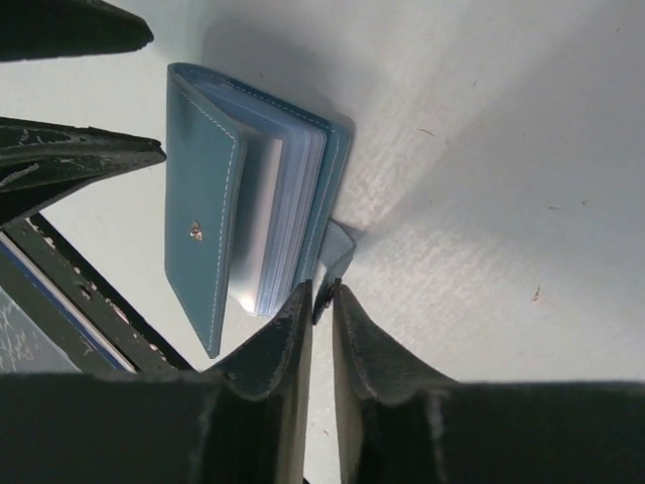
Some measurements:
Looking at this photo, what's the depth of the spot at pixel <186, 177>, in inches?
Somewhere near 6.7in.
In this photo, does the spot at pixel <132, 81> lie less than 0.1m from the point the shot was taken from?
No
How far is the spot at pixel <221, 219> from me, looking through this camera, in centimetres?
15.1cm.
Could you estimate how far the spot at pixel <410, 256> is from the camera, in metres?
Its depth is about 0.175m.
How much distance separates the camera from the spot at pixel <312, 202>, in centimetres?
The spot at pixel <312, 202> sits about 17.2cm away.
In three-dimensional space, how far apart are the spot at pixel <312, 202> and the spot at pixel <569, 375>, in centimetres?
They're about 11.8cm apart.
